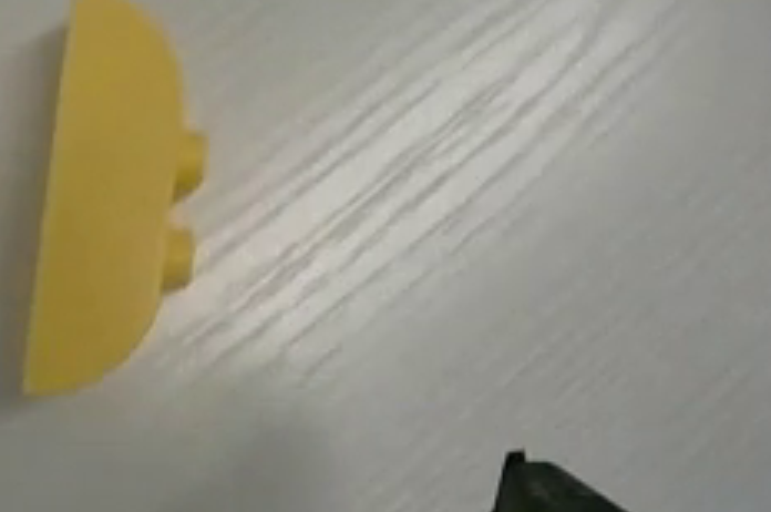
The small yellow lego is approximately 20mm in width.
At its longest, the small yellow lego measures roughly 54mm.
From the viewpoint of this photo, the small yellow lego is 188mm away.
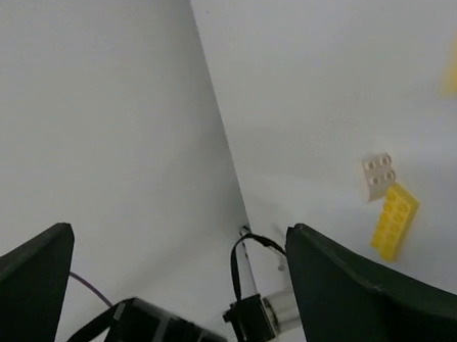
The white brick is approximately 31mm in width.
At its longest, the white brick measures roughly 45mm.
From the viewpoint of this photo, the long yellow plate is 406mm away.
